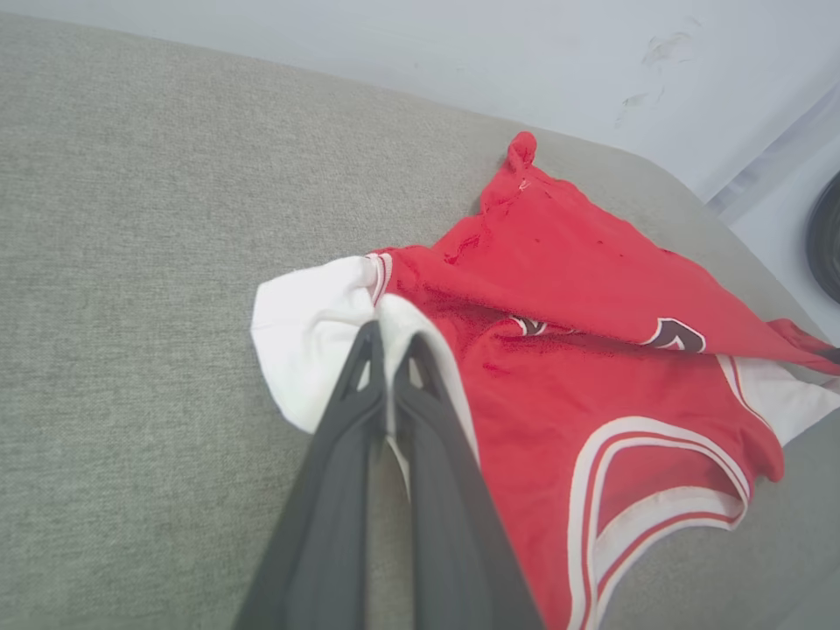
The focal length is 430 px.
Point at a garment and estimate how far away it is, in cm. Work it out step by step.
Position in the image: (640, 408)
Endpoints: (391, 248), (734, 525)
Apparent size = √((734 - 391)² + (525 - 248)²) = 441 px
True size ≈ 26.2 cm
Depth = focal length × true size / apparent size = 430 × 26.2 / 441 = 25.5 cm
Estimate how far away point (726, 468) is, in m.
0.250
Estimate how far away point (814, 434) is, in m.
0.344
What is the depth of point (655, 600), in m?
0.204
